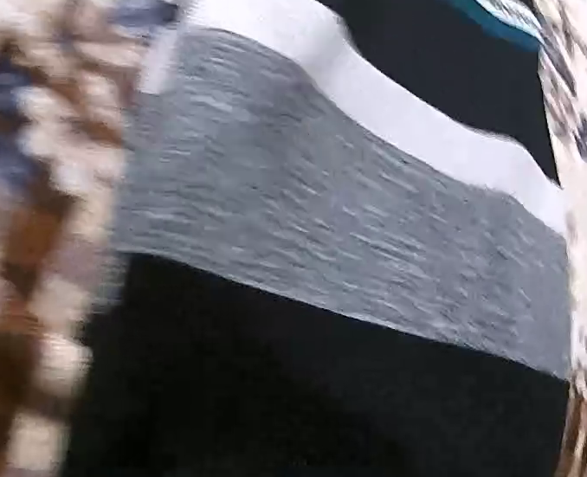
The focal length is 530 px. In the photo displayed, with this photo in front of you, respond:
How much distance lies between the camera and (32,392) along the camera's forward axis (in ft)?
0.398

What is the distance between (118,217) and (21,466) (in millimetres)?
76

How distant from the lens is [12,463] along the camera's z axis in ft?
0.385

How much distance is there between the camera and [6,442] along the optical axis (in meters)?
0.117

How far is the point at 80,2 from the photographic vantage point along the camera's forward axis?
0.509ft

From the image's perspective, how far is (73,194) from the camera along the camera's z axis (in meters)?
0.140

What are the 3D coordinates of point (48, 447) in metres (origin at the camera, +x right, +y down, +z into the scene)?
(-0.066, 0.056, 0.123)

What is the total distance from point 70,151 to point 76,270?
0.036 meters

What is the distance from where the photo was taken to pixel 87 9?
0.156 m

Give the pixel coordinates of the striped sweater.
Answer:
(342,233)

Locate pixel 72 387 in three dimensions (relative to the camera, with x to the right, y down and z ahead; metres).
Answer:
(-0.059, 0.039, 0.127)

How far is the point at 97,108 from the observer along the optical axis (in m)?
0.150

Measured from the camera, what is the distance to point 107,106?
5.98 inches
